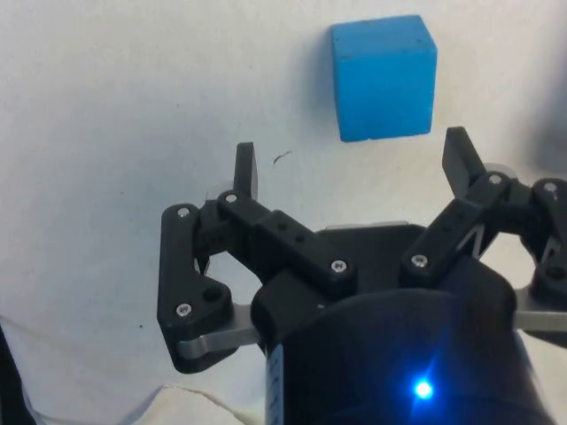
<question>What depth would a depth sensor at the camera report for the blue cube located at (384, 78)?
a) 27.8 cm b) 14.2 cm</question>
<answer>a</answer>
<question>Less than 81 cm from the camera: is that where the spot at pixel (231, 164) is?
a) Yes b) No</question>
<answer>a</answer>
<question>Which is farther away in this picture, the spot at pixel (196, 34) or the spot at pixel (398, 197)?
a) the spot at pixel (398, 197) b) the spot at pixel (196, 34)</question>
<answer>a</answer>
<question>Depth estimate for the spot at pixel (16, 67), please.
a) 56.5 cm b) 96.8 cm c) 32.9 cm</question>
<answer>c</answer>
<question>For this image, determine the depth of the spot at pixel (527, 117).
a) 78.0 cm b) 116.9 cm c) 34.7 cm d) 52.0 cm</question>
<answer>c</answer>
